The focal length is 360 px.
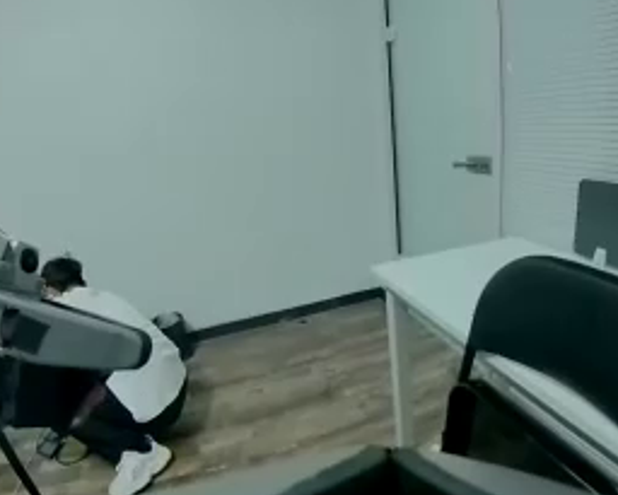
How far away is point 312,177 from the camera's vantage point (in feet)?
7.308

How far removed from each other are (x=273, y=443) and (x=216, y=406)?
41.2 centimetres

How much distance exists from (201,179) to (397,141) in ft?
3.756

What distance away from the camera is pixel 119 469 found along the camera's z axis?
128.5 cm

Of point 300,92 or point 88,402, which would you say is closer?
point 88,402

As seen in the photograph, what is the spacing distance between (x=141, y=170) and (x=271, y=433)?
1524 mm

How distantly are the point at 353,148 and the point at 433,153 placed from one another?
64.6 cm

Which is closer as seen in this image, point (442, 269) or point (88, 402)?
point (88, 402)

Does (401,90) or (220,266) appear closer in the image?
(401,90)

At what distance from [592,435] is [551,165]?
919 millimetres

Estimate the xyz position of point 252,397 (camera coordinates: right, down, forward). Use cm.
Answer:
(-29.3, 71.9, 171.6)

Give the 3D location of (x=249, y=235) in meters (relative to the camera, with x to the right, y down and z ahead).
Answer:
(-0.356, -0.073, 2.225)

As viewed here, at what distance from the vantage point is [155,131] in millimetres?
1979

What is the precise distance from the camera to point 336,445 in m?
1.335

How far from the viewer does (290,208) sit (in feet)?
7.365

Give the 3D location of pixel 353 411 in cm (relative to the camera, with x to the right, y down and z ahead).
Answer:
(17.8, 72.6, 151.3)

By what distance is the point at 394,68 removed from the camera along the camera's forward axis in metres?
1.945

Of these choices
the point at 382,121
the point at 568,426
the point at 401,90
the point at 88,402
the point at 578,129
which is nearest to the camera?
the point at 88,402

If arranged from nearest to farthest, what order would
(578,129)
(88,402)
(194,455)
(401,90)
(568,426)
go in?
(88,402), (568,426), (578,129), (194,455), (401,90)

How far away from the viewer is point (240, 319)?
91.95 inches

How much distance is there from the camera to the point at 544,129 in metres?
1.001

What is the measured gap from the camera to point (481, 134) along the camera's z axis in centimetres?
131.7

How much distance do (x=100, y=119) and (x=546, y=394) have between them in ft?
7.487
